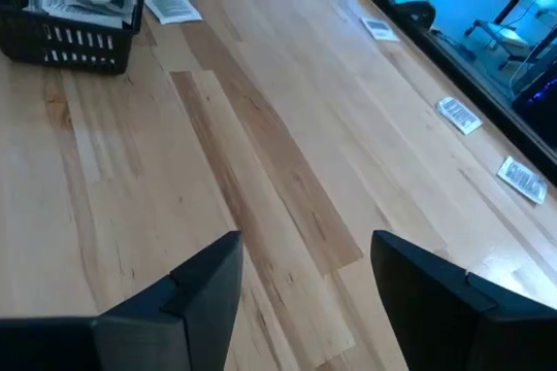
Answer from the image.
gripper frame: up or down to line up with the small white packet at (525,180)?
Down

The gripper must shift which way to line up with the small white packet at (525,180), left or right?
Right

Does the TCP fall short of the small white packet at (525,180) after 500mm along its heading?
No

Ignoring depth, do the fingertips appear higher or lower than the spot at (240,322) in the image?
Higher

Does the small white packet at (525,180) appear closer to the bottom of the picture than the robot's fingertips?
No

